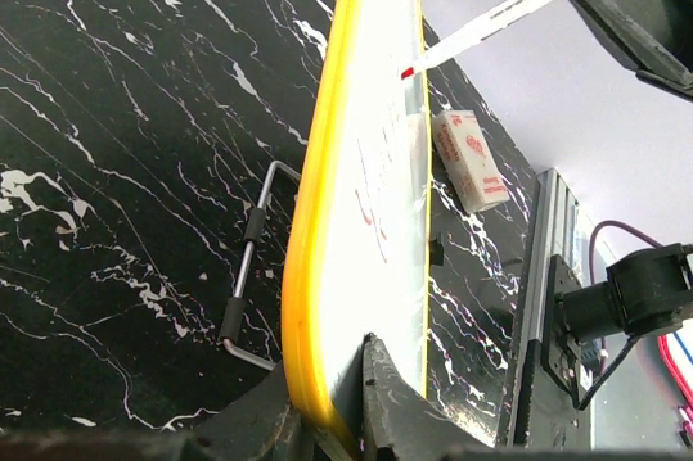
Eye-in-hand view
[request] distance left right from fingers to the marker at [476, 28]?
[reply] 6.2 centimeters to the right
[request] how far do the fingers have to go forward to get to the marker at [476, 28]
[reply] around 15.1 centimeters
